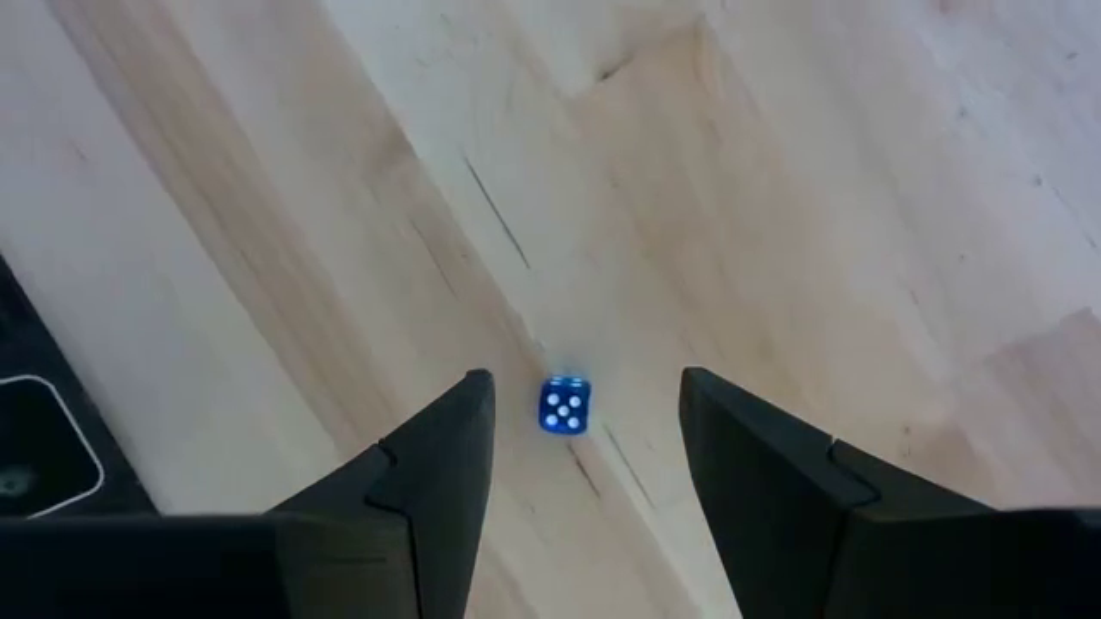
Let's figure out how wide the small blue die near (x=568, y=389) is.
1.4 cm
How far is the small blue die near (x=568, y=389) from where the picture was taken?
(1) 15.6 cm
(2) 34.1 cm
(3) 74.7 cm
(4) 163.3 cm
(1)
